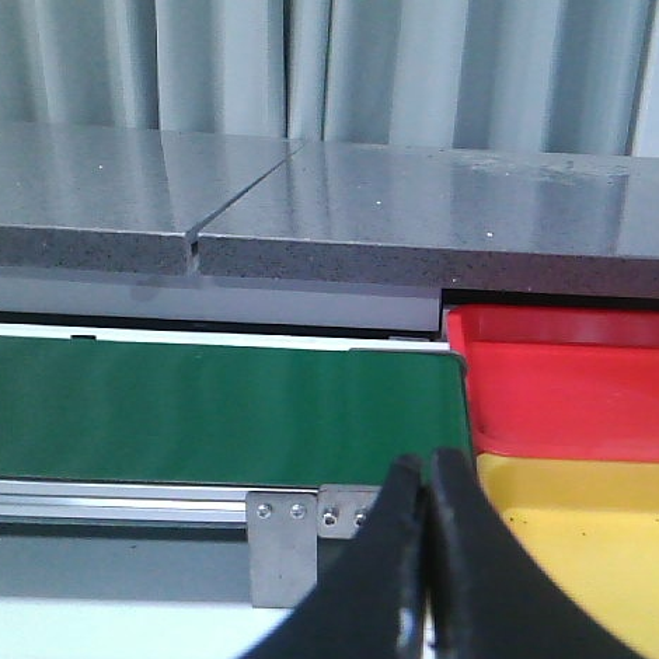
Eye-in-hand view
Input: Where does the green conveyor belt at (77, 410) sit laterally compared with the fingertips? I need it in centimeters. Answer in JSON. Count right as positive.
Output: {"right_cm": -19.2}
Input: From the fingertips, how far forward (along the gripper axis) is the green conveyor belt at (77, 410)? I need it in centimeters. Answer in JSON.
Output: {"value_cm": 23.7}
